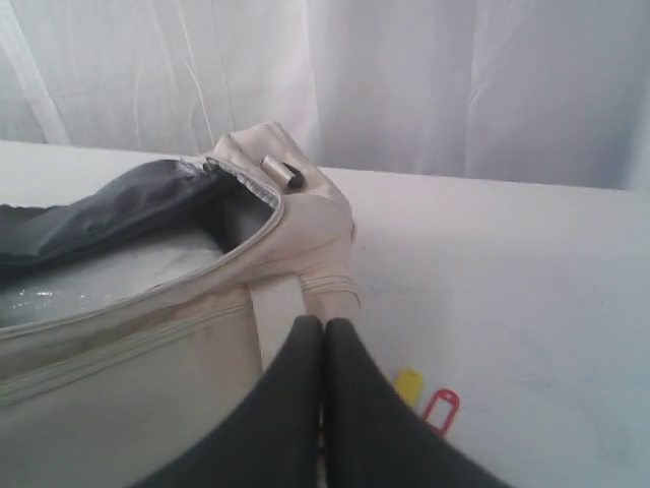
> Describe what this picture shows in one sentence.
A beige bag with a dark lining lies open on a white table, with small yellow and red items near a dark gripper and a pale curtain behind.
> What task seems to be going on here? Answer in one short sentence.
A gripper seems to be reaching down toward the small items on the table next to an open bag.
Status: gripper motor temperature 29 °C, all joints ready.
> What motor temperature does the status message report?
29 °C
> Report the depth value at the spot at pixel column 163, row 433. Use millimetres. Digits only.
359
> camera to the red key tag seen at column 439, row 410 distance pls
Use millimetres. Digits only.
455
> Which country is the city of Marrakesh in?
Morocco
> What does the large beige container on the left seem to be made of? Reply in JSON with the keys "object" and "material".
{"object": "beige bag", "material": "fabric"}
